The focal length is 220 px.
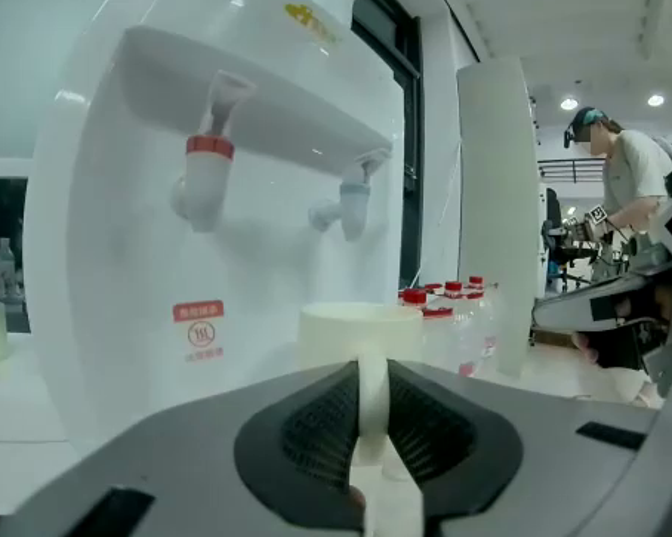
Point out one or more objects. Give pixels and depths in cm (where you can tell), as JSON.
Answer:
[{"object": "blue collar", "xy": [354, 190], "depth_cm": 16.2}, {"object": "white water dispenser", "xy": [187, 238]}, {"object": "red collar", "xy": [210, 145], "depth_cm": 9.3}, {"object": "cup", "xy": [357, 339], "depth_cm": 10.6}]

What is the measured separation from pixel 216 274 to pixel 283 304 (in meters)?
0.058

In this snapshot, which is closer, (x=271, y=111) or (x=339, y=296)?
(x=271, y=111)

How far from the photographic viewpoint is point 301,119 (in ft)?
0.534

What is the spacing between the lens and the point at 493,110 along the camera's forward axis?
901mm

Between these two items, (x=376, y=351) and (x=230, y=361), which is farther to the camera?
(x=230, y=361)

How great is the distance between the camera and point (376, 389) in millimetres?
102

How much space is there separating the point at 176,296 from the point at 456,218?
4.296 ft

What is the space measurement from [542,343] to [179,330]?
203.6 cm

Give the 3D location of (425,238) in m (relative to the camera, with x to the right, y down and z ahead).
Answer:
(0.548, -0.178, 1.290)

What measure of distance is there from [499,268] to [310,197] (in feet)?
3.846

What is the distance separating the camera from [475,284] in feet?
3.135

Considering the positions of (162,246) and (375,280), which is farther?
(375,280)

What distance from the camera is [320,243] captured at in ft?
0.674

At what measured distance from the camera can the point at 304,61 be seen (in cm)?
13.2

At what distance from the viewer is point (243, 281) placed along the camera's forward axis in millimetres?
160

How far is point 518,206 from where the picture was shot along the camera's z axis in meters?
0.879

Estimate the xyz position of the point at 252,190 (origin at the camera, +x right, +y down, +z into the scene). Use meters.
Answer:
(-0.063, -0.057, 0.158)
